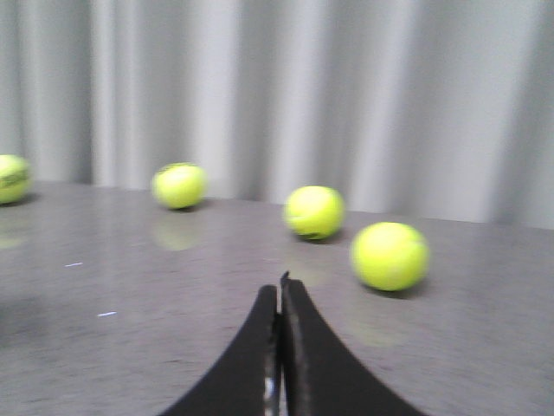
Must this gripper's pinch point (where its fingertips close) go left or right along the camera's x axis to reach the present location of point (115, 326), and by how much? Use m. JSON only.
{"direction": "left", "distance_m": 0.130}

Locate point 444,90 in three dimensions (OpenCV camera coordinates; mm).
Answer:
(237, -150, 598)

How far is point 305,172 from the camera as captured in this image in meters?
0.664

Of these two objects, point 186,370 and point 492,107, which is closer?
point 186,370

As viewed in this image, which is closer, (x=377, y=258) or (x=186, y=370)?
(x=186, y=370)

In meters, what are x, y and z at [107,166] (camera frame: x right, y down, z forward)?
(-0.270, -0.051, 0.695)

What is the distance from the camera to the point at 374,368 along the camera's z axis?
1.021 feet

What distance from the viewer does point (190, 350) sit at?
32.0 centimetres

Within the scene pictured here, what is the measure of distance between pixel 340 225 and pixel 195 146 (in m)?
0.265

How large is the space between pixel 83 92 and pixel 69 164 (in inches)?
4.85

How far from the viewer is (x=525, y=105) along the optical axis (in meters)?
0.587

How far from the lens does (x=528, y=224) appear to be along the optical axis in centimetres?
63.7

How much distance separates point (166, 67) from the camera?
2.136 feet

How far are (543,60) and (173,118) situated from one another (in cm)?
53.3

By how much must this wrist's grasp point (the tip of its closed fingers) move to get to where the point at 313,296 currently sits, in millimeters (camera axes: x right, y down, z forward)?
(34, 61, 287)

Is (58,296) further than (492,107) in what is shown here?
No

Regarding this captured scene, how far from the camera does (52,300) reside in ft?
1.235

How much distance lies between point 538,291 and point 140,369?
39.1 cm

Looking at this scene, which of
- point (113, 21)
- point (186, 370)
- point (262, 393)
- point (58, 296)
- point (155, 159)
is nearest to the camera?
point (262, 393)

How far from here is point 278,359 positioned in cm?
8.9

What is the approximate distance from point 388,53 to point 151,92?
0.352m

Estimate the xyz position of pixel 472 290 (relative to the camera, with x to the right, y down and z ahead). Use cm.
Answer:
(20.0, 9.4, 43.4)

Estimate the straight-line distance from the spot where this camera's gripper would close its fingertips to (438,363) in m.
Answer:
0.254

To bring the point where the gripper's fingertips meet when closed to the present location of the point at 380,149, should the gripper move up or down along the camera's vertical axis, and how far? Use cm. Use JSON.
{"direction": "up", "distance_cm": 10.3}

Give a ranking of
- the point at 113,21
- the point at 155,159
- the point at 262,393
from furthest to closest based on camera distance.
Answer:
the point at 155,159 → the point at 113,21 → the point at 262,393

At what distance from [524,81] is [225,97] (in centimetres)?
41.3

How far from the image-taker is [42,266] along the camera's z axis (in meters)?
0.435
